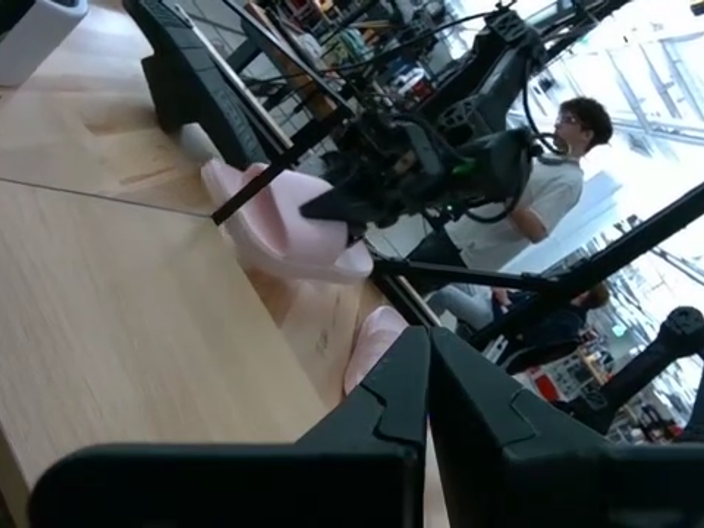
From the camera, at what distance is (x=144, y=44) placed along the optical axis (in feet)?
2.062

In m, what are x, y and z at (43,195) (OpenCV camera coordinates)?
(-0.157, -0.035, 0.255)

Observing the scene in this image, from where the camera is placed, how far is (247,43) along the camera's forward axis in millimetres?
1869

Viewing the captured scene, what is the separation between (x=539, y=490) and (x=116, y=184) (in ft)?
1.384

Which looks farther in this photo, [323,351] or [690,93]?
[690,93]

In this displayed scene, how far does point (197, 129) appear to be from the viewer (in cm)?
59.5

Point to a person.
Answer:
(572, 147)

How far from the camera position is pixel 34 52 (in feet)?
1.148

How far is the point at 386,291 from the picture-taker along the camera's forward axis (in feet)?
2.662

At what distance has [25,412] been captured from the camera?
183mm

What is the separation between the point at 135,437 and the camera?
0.729 ft

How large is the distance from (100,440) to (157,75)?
393mm

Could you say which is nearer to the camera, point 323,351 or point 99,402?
point 99,402

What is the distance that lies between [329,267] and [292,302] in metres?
0.072

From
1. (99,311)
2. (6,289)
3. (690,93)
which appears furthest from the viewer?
(690,93)

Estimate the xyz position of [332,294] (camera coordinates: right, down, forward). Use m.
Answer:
(-0.024, 0.039, 0.623)

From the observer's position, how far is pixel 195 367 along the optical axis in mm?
281

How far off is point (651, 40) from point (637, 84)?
347mm
